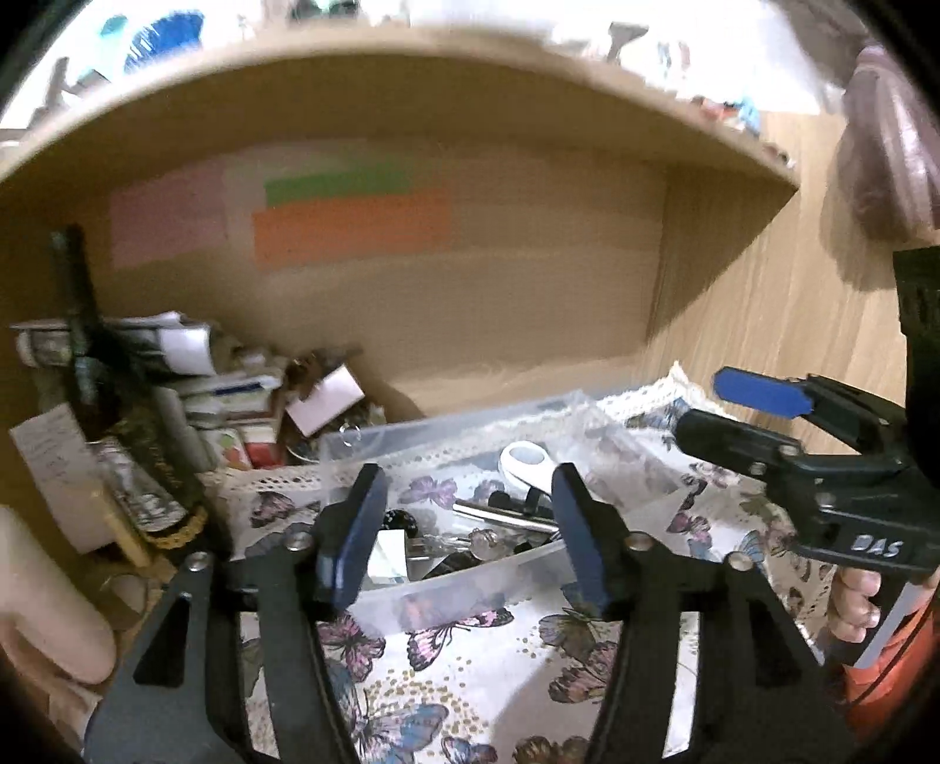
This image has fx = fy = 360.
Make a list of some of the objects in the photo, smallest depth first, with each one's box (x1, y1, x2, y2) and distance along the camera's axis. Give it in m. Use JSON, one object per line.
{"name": "white paper note", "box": [367, 529, 408, 585], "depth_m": 0.226}
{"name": "green paper", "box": [264, 163, 412, 208], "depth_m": 0.309}
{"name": "orange paper", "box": [253, 189, 451, 270], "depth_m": 0.310}
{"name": "white paper note", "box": [287, 364, 364, 437], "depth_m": 0.321}
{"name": "clear plastic box", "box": [320, 392, 630, 635], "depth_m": 0.367}

